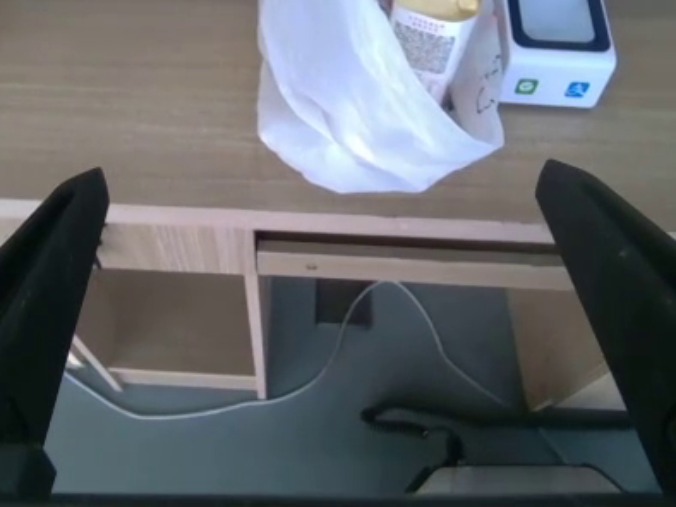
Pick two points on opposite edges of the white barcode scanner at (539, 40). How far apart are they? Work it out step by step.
Physical span: about 9.2 cm
Edges: (501, 40), (611, 40)
Span in the image = 611 - 501 = 110 px
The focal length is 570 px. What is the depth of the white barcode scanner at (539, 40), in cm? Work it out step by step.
Distance = focal length * physical span / span in the image = 570 * 9.2 / 110 = 47.7 cm
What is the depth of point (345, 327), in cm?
111.2
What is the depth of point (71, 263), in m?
0.110
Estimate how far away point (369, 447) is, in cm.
98.7
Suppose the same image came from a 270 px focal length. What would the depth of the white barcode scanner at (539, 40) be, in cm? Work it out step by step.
Distance = focal length * physical span / span in the image = 270 * 9.2 / 110 = 22.6 cm
